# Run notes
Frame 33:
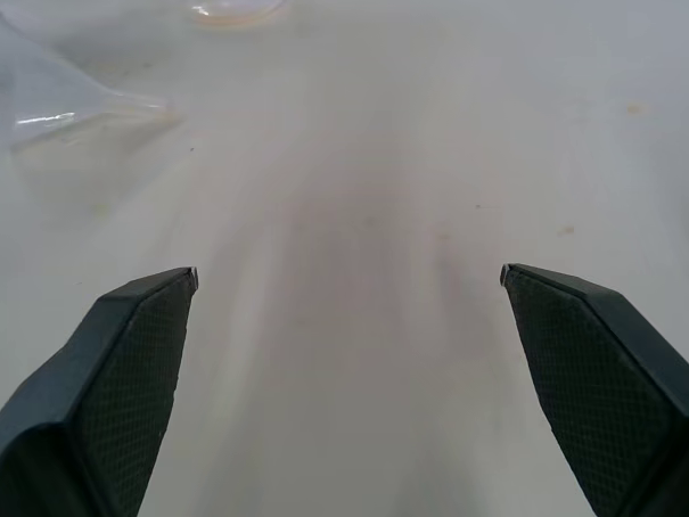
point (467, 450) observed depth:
4 in
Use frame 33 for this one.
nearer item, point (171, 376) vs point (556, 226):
Point (171, 376)
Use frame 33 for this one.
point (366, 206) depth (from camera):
7 in
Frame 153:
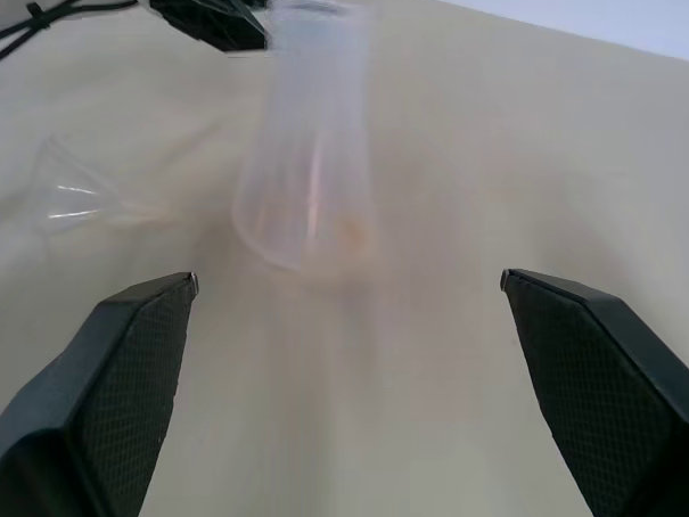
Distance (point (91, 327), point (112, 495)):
1 in
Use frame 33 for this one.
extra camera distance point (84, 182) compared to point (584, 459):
4 in
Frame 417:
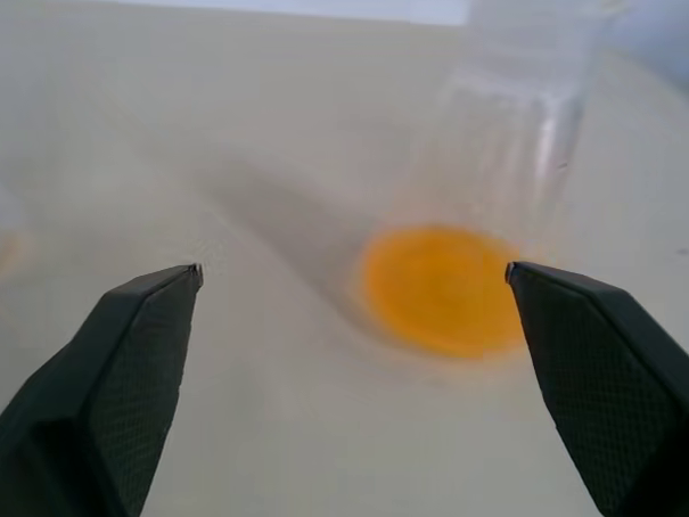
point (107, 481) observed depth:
2 in
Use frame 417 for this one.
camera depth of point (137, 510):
3 in
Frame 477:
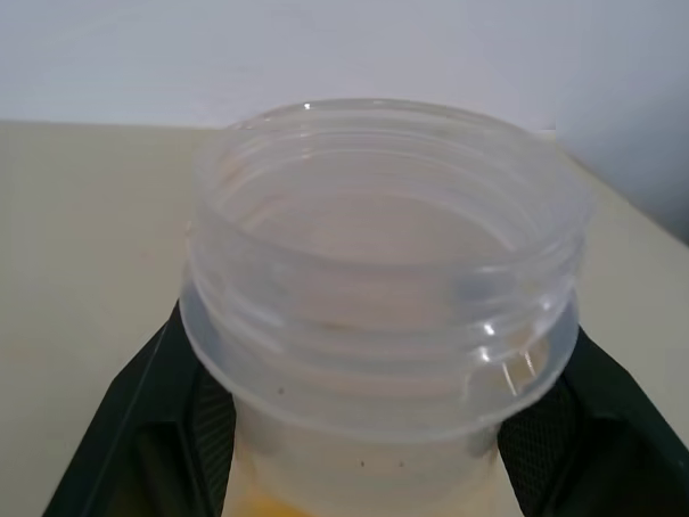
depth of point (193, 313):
3 in
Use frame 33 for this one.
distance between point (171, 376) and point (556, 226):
6 in
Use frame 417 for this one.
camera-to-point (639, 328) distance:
3 in
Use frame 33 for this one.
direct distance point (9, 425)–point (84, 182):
6 in
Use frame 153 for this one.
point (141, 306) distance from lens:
3 in
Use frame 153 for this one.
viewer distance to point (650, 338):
3 in
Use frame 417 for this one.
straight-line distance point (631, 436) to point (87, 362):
3 in
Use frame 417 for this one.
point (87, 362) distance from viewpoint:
2 in
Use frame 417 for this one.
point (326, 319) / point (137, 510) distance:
7 in
